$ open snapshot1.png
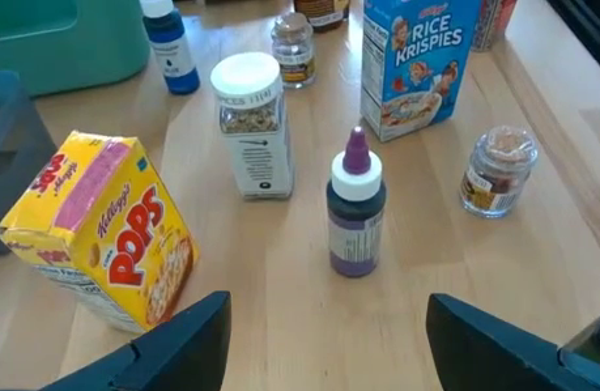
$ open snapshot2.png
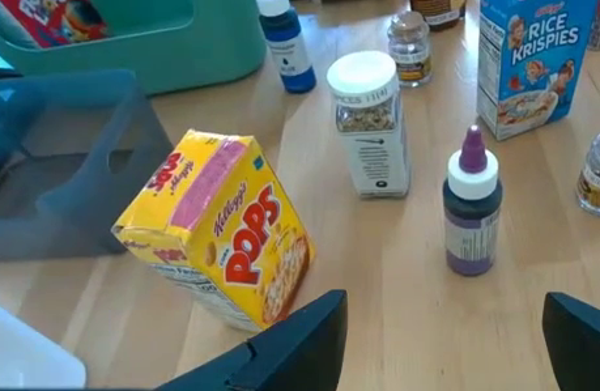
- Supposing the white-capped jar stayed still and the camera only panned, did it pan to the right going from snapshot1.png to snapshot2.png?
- No.
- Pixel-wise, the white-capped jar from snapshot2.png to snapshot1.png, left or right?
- Left.
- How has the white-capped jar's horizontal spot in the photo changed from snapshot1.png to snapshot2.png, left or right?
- Right.
